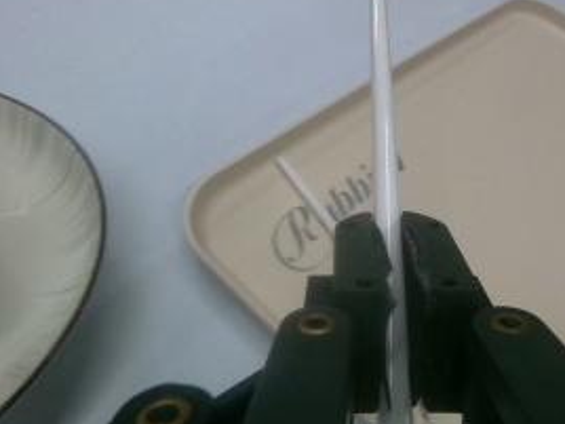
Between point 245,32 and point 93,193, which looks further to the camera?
point 245,32

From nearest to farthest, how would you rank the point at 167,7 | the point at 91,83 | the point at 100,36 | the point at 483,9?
the point at 91,83
the point at 100,36
the point at 167,7
the point at 483,9

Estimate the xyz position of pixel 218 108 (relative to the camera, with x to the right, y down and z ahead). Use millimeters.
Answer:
(-36, -60, 275)

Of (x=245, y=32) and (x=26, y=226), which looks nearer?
(x=26, y=226)

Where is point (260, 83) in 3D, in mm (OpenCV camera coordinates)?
(-13, -80, 292)

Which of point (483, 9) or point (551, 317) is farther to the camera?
point (483, 9)

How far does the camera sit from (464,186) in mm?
255

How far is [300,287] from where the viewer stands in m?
0.209

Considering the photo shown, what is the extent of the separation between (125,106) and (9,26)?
0.095m

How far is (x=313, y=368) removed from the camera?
0.202ft

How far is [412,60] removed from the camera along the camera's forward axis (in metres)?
0.305

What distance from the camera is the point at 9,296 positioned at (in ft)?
0.630

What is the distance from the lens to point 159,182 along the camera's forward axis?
0.239 m

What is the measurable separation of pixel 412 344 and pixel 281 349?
3.0cm

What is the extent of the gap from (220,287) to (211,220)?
0.035 meters

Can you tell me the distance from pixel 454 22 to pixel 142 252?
0.995ft

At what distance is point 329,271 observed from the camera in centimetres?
21.5

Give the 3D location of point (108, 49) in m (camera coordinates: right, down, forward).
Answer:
(-0.104, -0.098, 0.295)

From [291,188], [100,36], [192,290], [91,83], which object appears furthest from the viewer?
[100,36]

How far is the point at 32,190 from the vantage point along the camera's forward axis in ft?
0.715

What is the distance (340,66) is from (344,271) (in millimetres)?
256

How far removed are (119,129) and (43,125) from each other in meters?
0.046

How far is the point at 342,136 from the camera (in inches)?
10.52
